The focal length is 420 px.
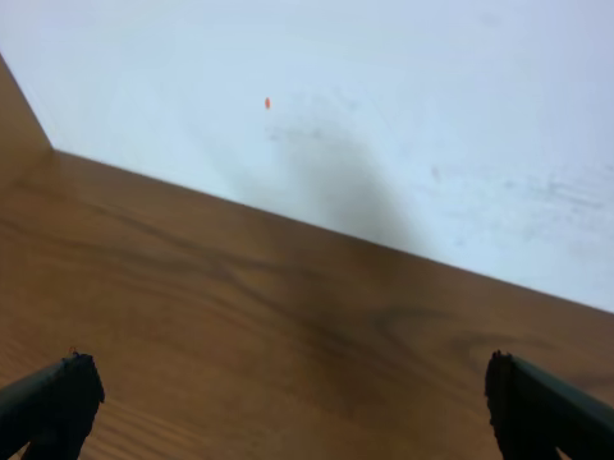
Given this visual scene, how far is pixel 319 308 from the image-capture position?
46.4 cm

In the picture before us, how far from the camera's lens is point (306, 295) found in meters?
0.474

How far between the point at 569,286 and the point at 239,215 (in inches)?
15.48

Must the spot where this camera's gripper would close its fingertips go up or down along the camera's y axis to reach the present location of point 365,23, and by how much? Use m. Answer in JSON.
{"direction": "up", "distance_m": 0.199}

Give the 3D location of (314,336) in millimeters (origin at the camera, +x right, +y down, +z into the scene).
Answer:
(7, 114, 443)

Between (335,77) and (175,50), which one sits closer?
(335,77)

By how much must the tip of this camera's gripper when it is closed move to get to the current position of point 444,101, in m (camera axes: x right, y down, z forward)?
(0.121, -0.142, 0.261)

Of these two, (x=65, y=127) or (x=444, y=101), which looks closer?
(x=444, y=101)

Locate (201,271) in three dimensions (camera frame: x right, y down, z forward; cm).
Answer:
(-12.5, 4.9, 48.5)

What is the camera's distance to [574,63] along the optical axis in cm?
30.5

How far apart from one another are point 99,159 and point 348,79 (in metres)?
0.404

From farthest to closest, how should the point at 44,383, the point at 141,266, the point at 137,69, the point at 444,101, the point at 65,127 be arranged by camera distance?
the point at 65,127 > the point at 141,266 > the point at 137,69 > the point at 444,101 > the point at 44,383

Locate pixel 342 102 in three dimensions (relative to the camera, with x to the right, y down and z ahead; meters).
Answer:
(0.032, -0.118, 0.388)

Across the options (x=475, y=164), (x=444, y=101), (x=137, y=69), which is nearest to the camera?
(x=444, y=101)

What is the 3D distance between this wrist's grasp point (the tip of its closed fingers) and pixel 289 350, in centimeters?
35.0

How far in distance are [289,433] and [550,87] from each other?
36.4 centimetres

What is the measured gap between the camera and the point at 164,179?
1.876 ft

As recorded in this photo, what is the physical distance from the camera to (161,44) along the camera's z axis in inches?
15.91

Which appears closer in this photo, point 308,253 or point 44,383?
point 44,383

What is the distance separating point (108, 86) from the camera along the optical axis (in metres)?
0.468

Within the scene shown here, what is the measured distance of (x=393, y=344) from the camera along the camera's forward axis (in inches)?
17.47

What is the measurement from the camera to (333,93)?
384 mm

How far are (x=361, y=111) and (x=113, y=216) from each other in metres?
0.346

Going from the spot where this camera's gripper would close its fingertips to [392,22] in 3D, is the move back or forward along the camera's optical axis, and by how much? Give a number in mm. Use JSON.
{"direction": "forward", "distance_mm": 231}

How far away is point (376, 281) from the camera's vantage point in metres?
0.490

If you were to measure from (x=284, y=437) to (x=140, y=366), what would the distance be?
161 mm

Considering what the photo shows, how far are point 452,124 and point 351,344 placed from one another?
0.784 feet
